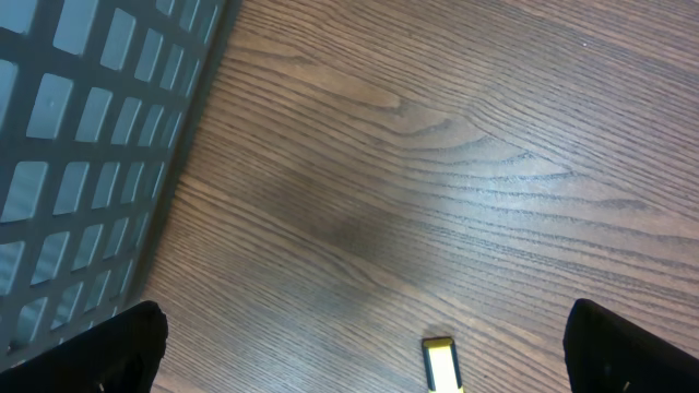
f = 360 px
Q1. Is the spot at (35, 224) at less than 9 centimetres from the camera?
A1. no

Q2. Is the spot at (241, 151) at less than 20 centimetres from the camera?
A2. no

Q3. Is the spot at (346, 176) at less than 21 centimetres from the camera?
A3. no

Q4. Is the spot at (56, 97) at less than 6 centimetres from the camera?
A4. no

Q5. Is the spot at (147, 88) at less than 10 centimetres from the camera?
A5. no

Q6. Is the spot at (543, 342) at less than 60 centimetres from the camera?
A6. yes

